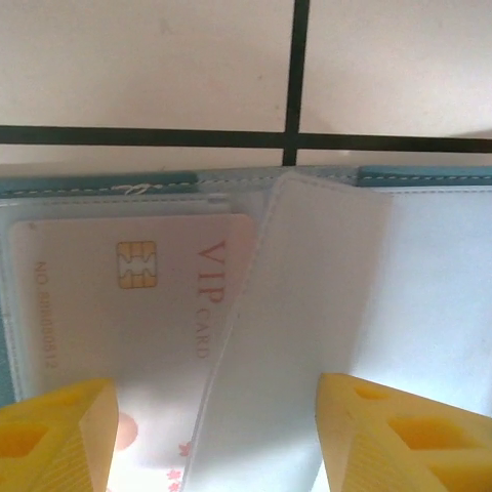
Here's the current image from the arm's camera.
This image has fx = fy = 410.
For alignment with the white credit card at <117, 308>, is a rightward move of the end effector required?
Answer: no
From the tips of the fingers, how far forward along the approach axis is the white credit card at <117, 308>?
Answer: 1.1 cm
